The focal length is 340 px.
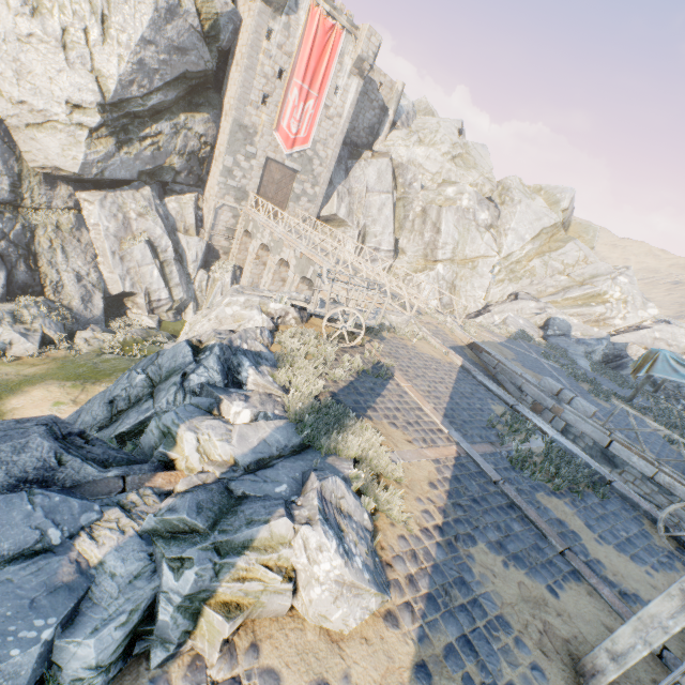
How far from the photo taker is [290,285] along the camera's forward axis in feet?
72.1

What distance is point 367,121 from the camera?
32031 mm

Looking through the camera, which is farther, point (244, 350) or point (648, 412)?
point (648, 412)

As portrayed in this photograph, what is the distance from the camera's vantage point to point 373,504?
14.8 ft

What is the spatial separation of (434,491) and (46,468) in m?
5.32

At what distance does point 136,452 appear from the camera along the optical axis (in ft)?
15.6

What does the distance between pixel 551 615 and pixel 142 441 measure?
5.97m

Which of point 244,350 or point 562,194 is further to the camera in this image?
point 562,194

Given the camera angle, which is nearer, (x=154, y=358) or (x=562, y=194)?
(x=154, y=358)

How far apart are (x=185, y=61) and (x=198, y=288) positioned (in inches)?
547

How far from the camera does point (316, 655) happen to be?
318cm

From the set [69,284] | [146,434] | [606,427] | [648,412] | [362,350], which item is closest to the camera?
[146,434]

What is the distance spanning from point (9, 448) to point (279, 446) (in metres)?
2.95

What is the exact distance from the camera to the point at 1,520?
116 inches

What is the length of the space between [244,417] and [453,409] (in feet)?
19.3

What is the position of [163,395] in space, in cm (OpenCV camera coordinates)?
(-303, 90, 579)

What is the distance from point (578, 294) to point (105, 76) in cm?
3477

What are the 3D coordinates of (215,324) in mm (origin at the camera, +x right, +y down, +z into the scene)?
(-3044, -424, 8219)

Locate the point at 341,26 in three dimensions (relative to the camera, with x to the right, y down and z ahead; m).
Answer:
(-0.04, -22.09, 23.92)

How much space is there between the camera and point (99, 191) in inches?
819

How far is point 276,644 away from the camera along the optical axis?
3137mm

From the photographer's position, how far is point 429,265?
3288cm

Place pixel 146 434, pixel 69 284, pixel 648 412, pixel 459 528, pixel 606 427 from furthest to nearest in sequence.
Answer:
pixel 69 284
pixel 648 412
pixel 606 427
pixel 459 528
pixel 146 434
